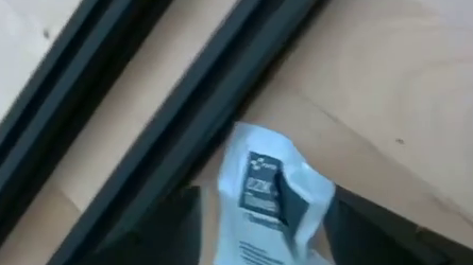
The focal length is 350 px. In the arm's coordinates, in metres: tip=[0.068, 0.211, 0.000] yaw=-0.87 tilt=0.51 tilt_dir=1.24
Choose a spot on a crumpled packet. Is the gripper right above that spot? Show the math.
Crumpled packet: at (311, 197)
Spot straight below the gripper: (262, 196)
Error right in the image ≈ 0.016 m
Error up in the image ≈ 0.001 m
Image right, in the arm's axes = (cos(yaw), sin(yaw)) = (cos(-0.87), sin(-0.87)) = (0.645, -0.764)
Image up, in the arm's axes = (-sin(yaw), cos(yaw)) = (0.764, 0.645)
Move = error right × image right + error up × image up = 0.016 × (0.645, -0.764) + 0.001 × (0.764, 0.645) = (0.011, -0.012) m
New position = tip + move = (0.068, 0.211) + (0.011, -0.012) = (0.079, 0.199) m
Distance to move = √(0.011² + (-0.012)²) = 0.016 m
Lined up (within 0.02 m)? 0.016 < 0.02, so yes
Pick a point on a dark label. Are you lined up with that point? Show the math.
Dark label: at (270, 212)
Spot straight below the gripper: (262, 196)
Error right in the image ≈ 0.003 m
Error up in the image ≈ -0.005 m
Image right, in the arm's axes = (cos(yaw), sin(yaw)) = (cos(-0.87), sin(-0.87)) = (0.645, -0.764)
Image up, in the arm's axes = (-sin(yaw), cos(yaw)) = (0.764, 0.645)
Move = error right × image right + error up × image up = 0.003 × (0.645, -0.764) + (-0.005) × (0.764, 0.645) = (-0.002, -0.006) m
New position = tip + move = (0.068, 0.211) + (-0.002, -0.006) = (0.066, 0.205) m
Distance to move = √((-0.002)² + (-0.006)²) = 0.006 m
Lined up (within 0.02 m)? 0.006 < 0.02, so yes
